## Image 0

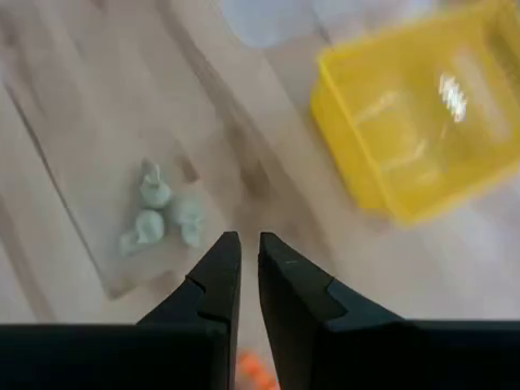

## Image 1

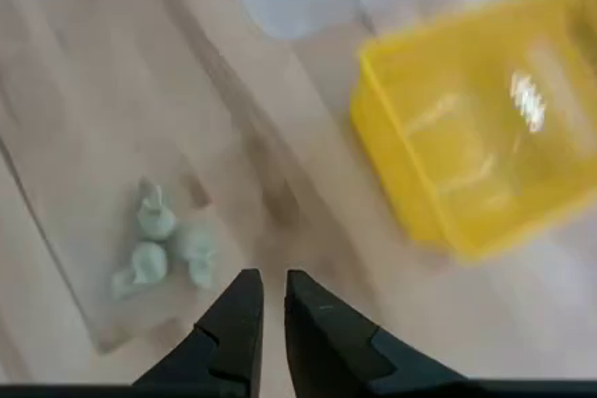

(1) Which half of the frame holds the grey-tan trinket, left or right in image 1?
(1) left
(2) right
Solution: 1
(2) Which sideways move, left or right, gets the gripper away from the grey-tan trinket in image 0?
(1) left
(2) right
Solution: 2
